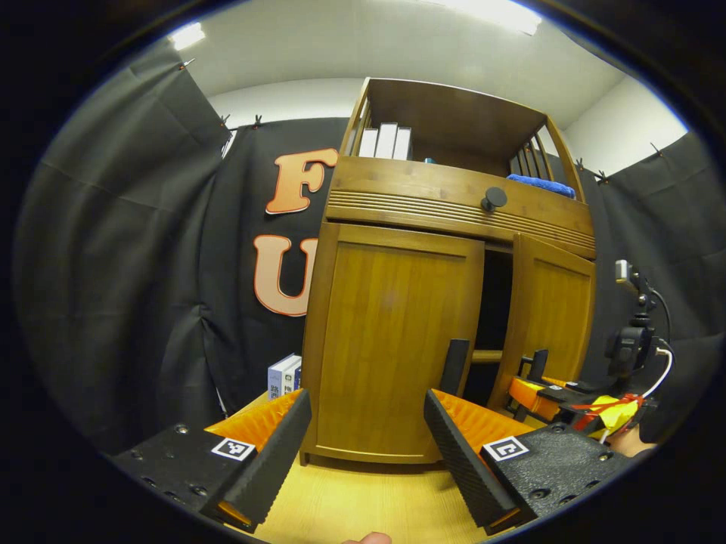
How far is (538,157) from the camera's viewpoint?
0.552m

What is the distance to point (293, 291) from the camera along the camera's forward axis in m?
0.820

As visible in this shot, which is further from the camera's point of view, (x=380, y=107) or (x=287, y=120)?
(x=287, y=120)

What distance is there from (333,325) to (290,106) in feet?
3.895

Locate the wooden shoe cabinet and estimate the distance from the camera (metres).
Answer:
(448, 302), 0.351 metres

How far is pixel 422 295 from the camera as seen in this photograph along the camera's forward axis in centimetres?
35.5

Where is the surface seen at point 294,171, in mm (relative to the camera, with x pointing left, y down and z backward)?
(266, -442, -834)

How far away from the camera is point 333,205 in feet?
1.280

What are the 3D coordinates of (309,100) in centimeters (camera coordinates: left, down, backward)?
(26.8, -95.6, -87.6)

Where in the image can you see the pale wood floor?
(358, 506)

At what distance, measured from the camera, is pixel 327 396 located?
349mm

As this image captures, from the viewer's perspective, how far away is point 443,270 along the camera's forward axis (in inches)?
14.03

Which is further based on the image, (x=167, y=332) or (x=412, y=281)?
(x=167, y=332)

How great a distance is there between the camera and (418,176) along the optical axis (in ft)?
1.282

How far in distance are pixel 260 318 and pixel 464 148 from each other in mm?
1058

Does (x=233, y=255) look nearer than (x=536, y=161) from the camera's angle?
No

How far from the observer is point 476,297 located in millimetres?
350

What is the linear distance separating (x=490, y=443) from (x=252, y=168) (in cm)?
113.0

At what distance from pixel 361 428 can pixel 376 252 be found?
0.348 metres
